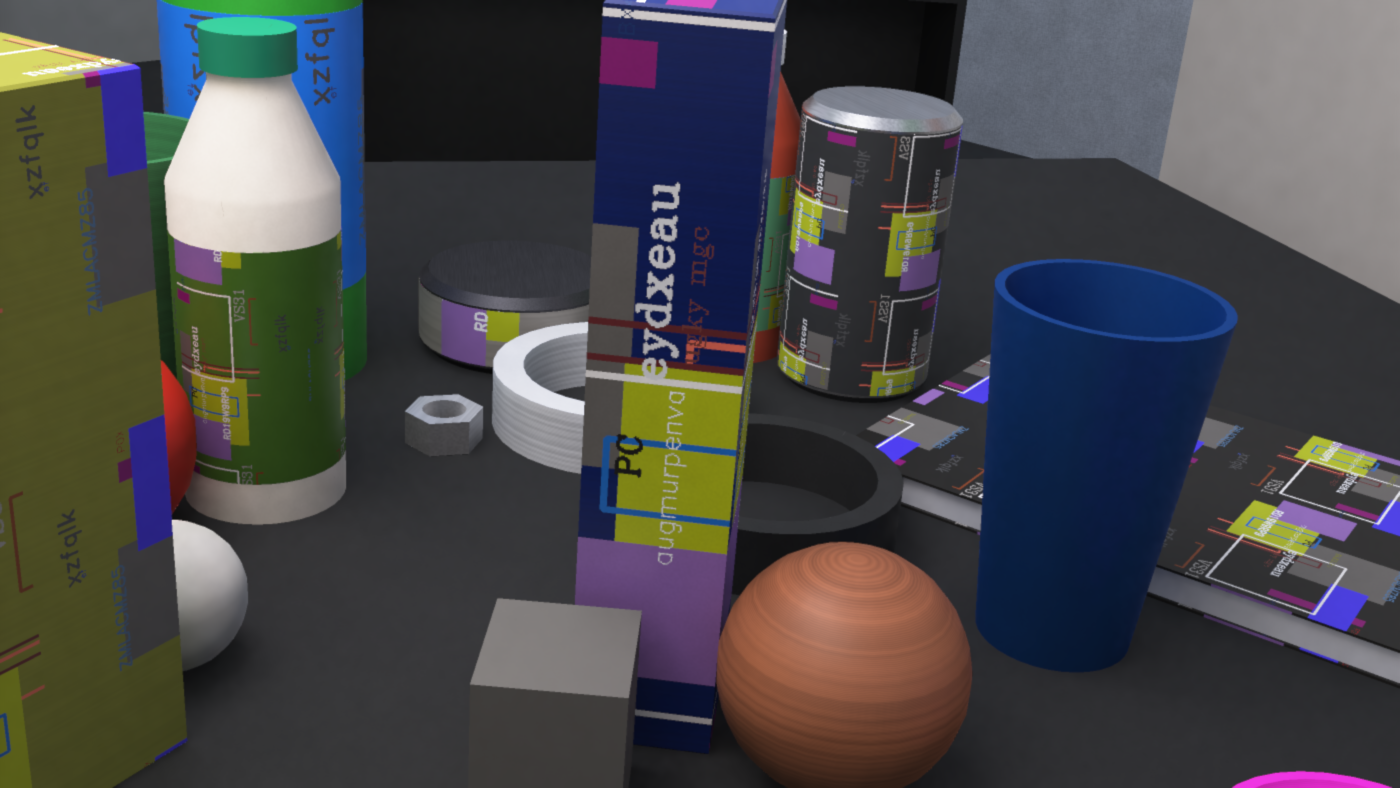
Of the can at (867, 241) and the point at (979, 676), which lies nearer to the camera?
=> point at (979, 676)
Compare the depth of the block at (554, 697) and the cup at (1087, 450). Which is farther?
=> cup
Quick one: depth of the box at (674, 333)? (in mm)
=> 377
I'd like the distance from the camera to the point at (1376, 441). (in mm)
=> 659
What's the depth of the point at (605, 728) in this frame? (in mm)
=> 366
